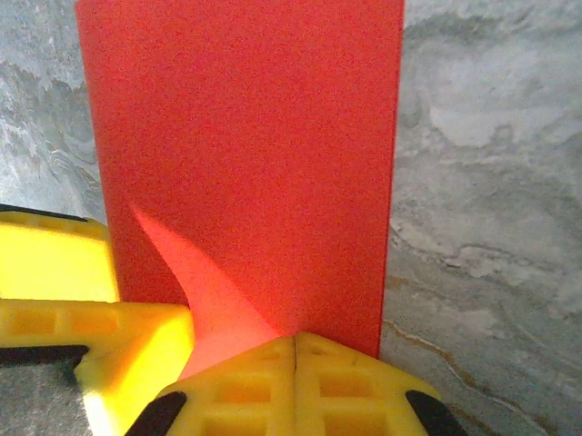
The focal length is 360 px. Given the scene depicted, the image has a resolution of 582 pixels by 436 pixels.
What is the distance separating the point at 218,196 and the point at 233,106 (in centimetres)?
2.4

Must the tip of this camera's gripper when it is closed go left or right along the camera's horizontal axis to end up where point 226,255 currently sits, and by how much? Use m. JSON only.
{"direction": "left", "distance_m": 0.019}

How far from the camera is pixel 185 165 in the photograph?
102 mm

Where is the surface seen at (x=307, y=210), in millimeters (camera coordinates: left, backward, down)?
(-4, -81, -2)

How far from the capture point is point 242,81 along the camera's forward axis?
3.28 inches

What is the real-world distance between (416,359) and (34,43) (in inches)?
8.87

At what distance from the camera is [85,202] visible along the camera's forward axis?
0.596 feet

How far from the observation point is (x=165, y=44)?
9.5 centimetres

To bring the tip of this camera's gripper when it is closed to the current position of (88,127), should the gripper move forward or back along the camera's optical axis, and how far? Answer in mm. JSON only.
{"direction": "forward", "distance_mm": 64}

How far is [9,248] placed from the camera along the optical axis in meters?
0.123

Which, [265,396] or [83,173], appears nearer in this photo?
[265,396]

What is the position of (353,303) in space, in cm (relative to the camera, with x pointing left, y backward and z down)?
(-1.4, -7.9, 1.9)

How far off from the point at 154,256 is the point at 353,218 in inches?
3.02

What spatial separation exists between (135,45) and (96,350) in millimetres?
83

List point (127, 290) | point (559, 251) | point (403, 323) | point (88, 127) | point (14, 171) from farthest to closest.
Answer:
point (14, 171)
point (88, 127)
point (127, 290)
point (403, 323)
point (559, 251)

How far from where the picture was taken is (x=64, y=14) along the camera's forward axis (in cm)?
14.8

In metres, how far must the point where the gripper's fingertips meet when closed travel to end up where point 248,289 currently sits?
0.021

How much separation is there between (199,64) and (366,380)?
8.3 centimetres

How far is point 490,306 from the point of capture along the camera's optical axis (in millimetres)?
61

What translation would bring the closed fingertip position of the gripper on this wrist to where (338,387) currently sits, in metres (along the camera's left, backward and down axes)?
(-0.008, 0.021, -0.001)

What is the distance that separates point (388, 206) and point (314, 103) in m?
0.026

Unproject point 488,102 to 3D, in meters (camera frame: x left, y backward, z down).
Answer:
(-0.030, -0.054, -0.018)

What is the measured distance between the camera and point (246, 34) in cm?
7.9

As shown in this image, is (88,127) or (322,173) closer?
(322,173)

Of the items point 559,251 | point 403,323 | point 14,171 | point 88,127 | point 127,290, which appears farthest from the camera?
point 14,171

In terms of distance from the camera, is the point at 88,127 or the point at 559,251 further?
the point at 88,127

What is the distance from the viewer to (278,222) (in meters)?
0.087
